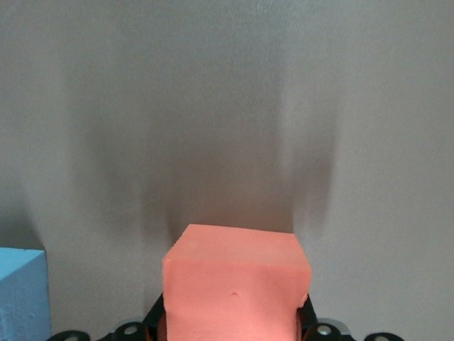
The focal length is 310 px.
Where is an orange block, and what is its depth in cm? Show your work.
Pixel: (237, 282)
Edges: (165, 304), (301, 306)
Size in the image = √((301 - 165)² + (306 - 304)²) = 136 px
Actual size ≈ 5.7 cm
Depth = focal length × actual size / size in the image = 310 × 5.7 / 136 = 13.0 cm
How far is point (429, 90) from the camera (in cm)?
16.8
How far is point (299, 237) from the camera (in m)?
0.183
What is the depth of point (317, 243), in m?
0.184
